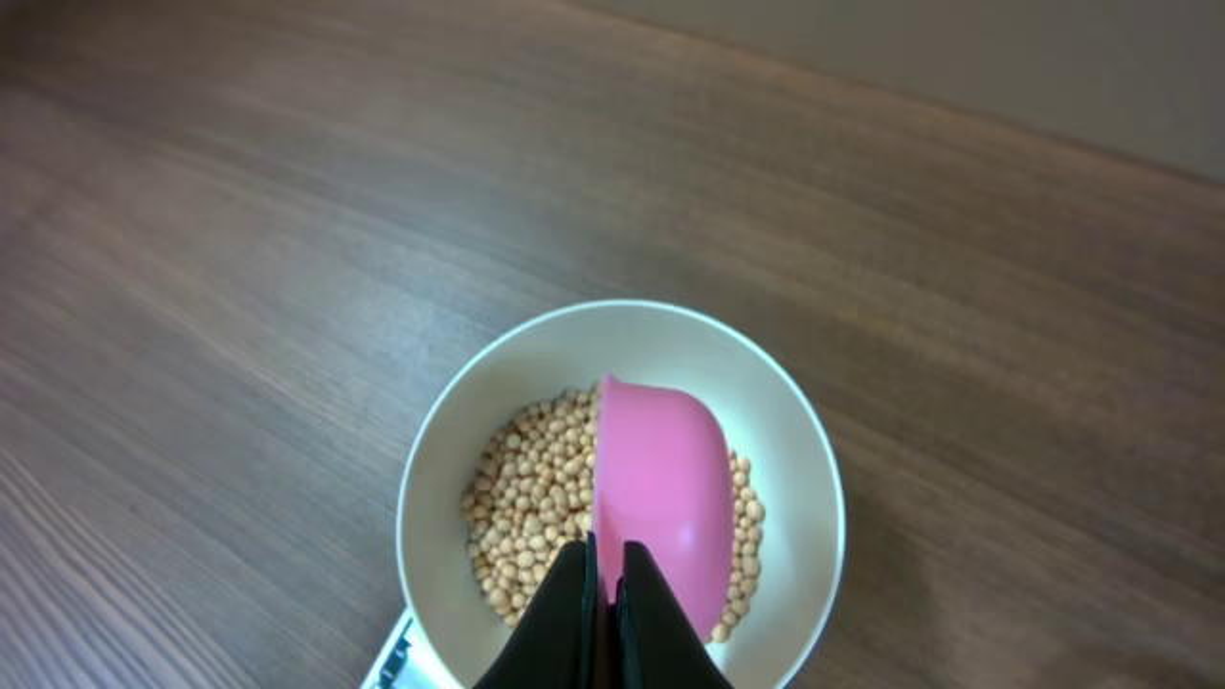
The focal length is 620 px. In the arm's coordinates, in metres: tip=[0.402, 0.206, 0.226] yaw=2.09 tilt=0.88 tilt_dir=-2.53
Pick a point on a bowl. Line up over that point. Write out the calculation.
Bowl: pixel (644, 341)
Spot straight below the gripper: (662, 618)
Gap right in the picture ≈ -0.001 m
Gap up in the picture ≈ 0.113 m
Picture right, in the arm's axes = (cos(yaw), sin(yaw)) = (cos(2.09), sin(2.09)) = (-0.496, 0.868)
Picture up, in the arm's axes = (-sin(yaw), cos(yaw)) = (-0.868, -0.496)
Move = gap right × picture right + gap up × picture up = -0.001 × (-0.496, 0.868) + 0.113 × (-0.868, -0.496) = (-0.098, -0.057) m
New position = tip + move = (0.402, 0.206) + (-0.098, -0.057) = (0.304, 0.149) m
Distance to move = √((-0.098)² + (-0.057)²) = 0.113 m
Lined up before moving (within 0.02 m)? 0.113 ≥ 0.02, so no
